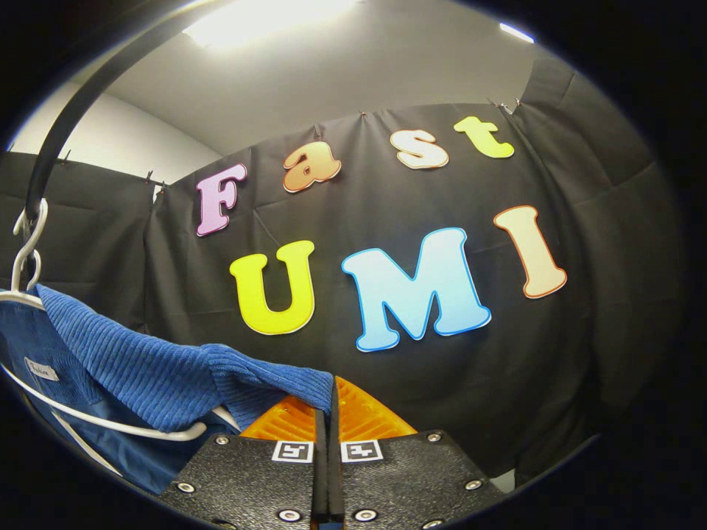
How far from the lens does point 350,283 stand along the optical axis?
0.64 metres

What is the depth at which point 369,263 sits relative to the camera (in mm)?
638

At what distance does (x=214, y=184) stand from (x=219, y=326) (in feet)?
2.28

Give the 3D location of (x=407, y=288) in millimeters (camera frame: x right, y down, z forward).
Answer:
(140, 67, 593)

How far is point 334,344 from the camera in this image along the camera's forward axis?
23.51 inches

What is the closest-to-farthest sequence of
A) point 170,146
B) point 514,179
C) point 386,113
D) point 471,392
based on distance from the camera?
point 471,392
point 514,179
point 386,113
point 170,146

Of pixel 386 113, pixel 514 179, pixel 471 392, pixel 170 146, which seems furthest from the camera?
pixel 170 146

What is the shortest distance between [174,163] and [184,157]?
159 millimetres

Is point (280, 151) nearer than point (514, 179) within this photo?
No

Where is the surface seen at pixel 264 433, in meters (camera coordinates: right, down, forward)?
(-0.035, 0.081, 0.070)

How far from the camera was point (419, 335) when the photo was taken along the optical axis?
0.55 metres

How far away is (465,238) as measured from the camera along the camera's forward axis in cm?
59.0

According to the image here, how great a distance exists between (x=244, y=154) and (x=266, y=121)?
1655 mm

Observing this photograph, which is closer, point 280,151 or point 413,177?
point 413,177

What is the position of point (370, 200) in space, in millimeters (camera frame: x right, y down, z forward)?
(53, -221, 694)

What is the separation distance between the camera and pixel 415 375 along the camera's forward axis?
20.54 inches

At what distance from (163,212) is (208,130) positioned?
172.6 cm

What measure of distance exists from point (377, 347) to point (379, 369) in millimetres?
69

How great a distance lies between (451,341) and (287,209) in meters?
0.68

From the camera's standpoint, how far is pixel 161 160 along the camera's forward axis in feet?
4.95

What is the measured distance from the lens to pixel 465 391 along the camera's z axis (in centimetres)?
47.8

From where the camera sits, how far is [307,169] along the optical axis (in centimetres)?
78.5

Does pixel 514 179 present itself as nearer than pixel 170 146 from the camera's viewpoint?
Yes
